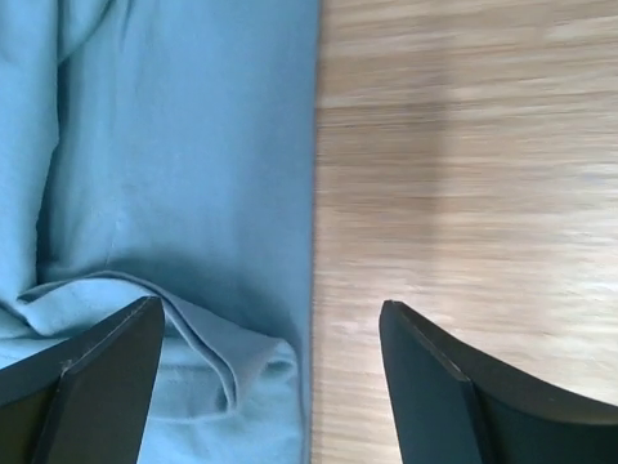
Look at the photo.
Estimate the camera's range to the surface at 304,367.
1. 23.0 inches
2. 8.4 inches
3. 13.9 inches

2. 8.4 inches

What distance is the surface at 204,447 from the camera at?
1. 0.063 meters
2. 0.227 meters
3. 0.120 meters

2. 0.227 meters

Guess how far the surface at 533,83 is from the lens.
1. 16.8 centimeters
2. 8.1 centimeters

1. 16.8 centimeters

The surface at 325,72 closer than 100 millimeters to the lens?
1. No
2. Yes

1. No

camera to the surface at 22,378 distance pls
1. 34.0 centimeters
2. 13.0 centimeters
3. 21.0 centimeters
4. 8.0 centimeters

4. 8.0 centimeters

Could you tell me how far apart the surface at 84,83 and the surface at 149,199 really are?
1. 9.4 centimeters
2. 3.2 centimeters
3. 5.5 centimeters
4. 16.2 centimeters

3. 5.5 centimeters

